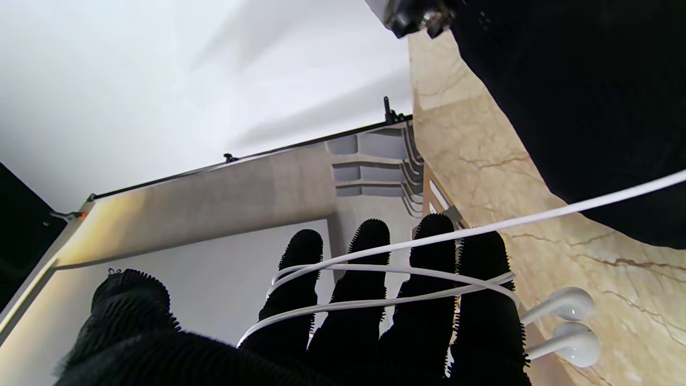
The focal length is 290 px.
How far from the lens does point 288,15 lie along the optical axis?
1284 millimetres

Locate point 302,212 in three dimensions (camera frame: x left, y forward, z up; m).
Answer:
(0.091, 0.817, -0.026)

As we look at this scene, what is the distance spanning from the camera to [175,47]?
132.6cm

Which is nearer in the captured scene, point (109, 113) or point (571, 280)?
point (571, 280)

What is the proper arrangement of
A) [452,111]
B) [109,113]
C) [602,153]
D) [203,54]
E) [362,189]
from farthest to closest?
[109,113]
[203,54]
[362,189]
[452,111]
[602,153]

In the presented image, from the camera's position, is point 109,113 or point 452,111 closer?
point 452,111

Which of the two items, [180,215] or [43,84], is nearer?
[180,215]

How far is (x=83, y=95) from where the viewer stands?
1.432m

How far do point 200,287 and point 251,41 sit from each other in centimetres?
114.8

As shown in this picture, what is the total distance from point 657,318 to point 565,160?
267mm

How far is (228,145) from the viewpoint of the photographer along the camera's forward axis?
1.659 m

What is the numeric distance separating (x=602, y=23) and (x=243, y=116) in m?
1.638

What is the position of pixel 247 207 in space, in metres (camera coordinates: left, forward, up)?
(0.260, 0.872, -0.013)

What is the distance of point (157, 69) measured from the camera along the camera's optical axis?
1.380 metres

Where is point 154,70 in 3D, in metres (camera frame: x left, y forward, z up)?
(0.856, 1.379, 0.629)

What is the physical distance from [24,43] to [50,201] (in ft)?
3.427

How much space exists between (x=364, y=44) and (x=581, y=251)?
4.363 ft

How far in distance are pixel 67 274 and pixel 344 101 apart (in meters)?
1.302

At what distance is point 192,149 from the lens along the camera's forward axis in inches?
65.63

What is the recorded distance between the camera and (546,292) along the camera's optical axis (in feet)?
1.299

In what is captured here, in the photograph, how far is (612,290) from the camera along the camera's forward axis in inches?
11.13

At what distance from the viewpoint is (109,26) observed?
4.100 ft

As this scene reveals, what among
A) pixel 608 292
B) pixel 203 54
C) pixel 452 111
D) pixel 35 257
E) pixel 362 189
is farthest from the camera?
pixel 35 257
